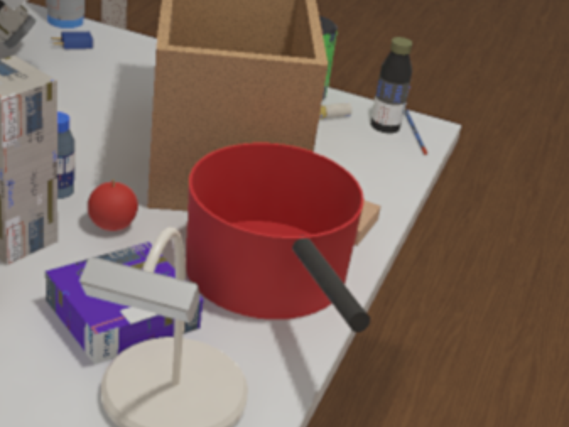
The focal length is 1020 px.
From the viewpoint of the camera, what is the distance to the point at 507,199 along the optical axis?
2832 millimetres

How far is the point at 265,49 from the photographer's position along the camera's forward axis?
1.50 metres

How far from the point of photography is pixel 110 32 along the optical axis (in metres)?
1.73

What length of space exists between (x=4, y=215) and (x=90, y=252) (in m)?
0.12

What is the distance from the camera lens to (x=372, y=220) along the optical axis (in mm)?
1312

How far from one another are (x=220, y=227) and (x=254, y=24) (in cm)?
47.6

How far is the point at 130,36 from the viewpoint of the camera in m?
1.72

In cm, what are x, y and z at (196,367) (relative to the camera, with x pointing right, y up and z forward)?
(-9.0, -15.6, 104.1)

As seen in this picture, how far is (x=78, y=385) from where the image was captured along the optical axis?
102.4cm

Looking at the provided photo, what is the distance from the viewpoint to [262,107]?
122.9 centimetres

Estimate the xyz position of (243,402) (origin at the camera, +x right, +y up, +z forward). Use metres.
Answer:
(-0.040, -0.187, 1.011)

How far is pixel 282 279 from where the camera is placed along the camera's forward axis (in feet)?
3.65
